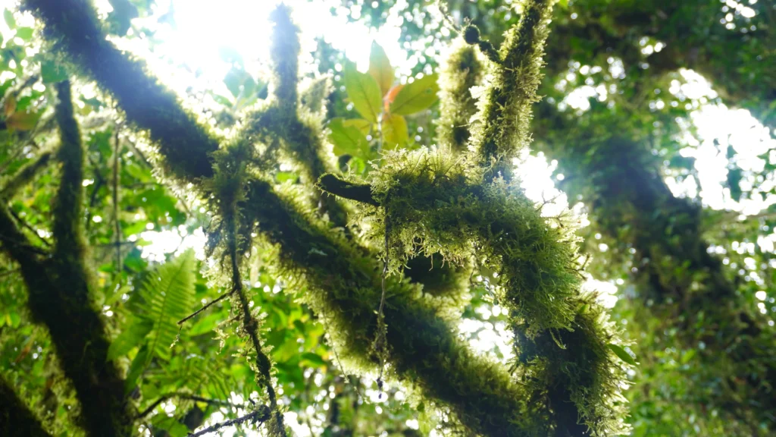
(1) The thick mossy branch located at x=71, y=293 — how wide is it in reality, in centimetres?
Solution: around 16.2 centimetres
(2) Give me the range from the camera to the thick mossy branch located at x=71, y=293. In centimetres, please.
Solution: around 153.6 centimetres
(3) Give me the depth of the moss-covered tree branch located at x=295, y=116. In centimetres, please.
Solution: around 130.5 centimetres
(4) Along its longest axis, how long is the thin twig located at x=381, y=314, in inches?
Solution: around 13.7 inches
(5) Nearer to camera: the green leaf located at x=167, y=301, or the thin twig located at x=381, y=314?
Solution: the thin twig
